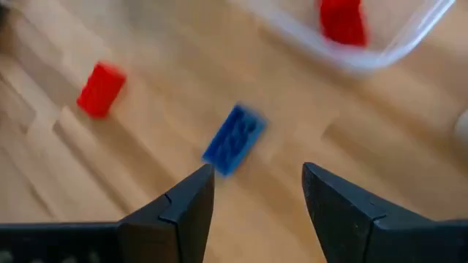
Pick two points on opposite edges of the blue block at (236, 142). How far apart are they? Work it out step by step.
Actual span: about 3.6 cm
Edges: (218, 129), (248, 150)
Span in pixels = sqrt((248 - 218)^2 + (150 - 129)^2) = 37 px
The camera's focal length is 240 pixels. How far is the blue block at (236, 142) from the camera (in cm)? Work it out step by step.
Depth = focal length * actual span / span in pixels = 240 * 3.6 / 37 = 23.4 cm
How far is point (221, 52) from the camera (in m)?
0.254
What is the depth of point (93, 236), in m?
0.035
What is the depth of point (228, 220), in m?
0.249
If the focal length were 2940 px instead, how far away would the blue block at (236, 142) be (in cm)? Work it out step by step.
Depth = focal length * actual span / span in pixels = 2940 * 3.6 / 37 = 286.1 cm
